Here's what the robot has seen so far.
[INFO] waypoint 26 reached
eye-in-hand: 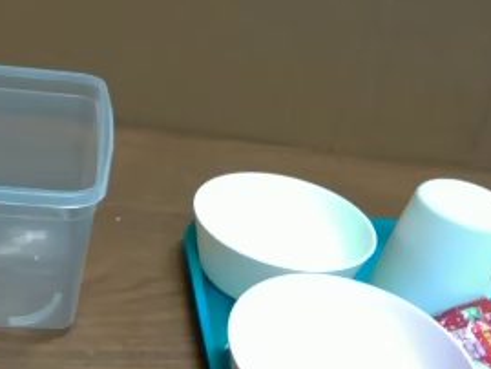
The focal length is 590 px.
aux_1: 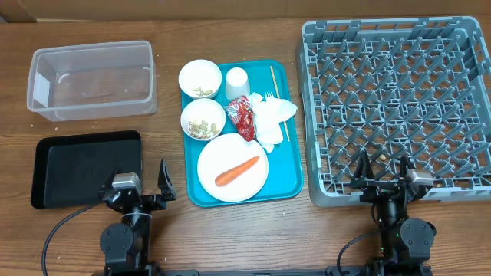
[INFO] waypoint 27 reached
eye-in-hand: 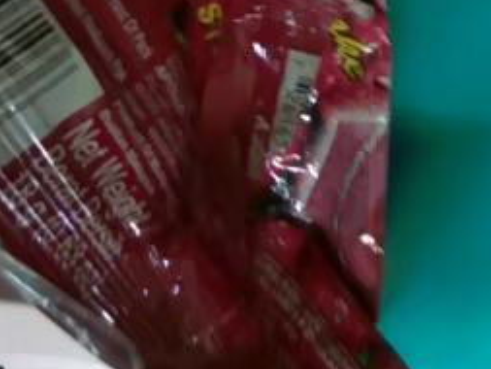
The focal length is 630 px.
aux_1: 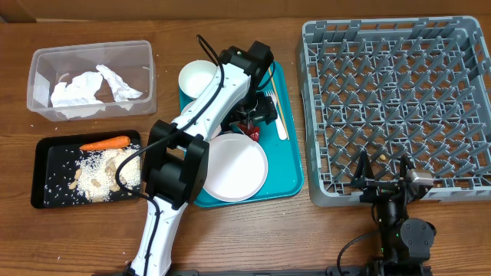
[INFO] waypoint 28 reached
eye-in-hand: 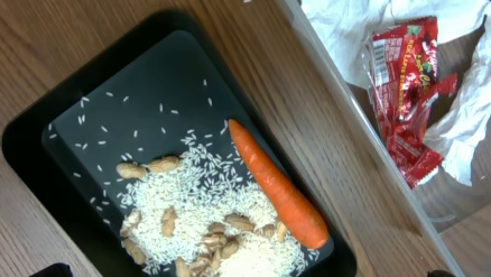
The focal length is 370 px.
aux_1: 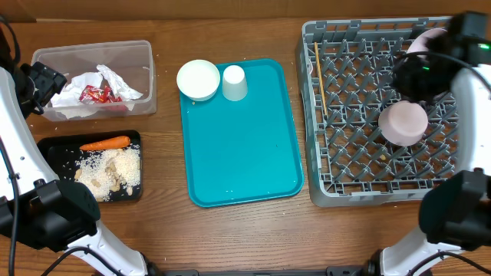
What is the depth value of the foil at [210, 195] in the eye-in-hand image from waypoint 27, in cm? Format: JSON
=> {"result_cm": 9.5}
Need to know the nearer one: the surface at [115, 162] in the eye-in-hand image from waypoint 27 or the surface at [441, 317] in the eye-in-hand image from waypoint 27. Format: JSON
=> {"result": "surface at [115, 162] in the eye-in-hand image from waypoint 27"}
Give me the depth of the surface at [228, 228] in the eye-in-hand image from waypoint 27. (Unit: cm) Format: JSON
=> {"result_cm": 9.7}
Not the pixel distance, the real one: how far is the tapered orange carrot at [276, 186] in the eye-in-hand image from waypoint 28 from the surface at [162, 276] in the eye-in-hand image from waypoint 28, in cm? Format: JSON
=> {"result_cm": 14.6}
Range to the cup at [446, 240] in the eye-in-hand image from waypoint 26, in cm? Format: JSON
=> {"result_cm": 37.7}
